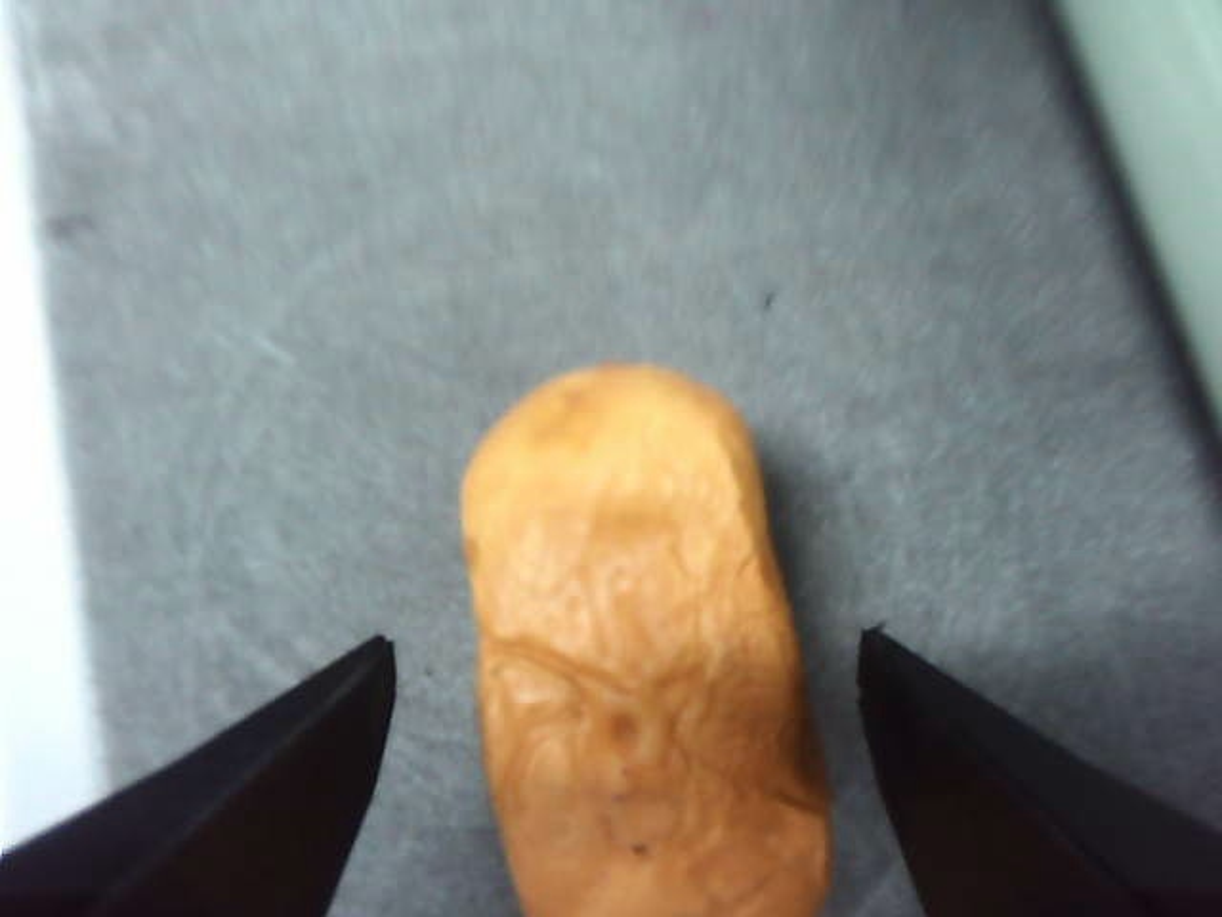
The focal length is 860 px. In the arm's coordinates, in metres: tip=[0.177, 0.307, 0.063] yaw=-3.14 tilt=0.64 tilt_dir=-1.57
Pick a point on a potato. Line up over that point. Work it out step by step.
Potato: at (642, 650)
Where the gripper would land: (633, 662)
Gap right in the picture ≈ 0.001 m
Gap up in the picture ≈ 0.001 m
Picture right, in the arm's axes = (cos(yaw), sin(yaw)) = (cos(-3.14), sin(-3.14)) = (-1.000, -0.002)
Picture up, in the arm's axes = (-sin(yaw), cos(yaw)) = (0.002, -1.000)
Move = gap right × picture right + gap up × picture up = 0.001 × (-1.000, -0.002) + 0.001 × (0.002, -1.000) = (-0.001, -0.001) m
New position = tip + move = (0.177, 0.307) + (-0.001, -0.001) = (0.176, 0.306) m
Length of the move = √((-0.001)² + (-0.001)²) = 0.001 m
Lined up to begin with (within 0.02 m)? 0.001 < 0.02, so yes
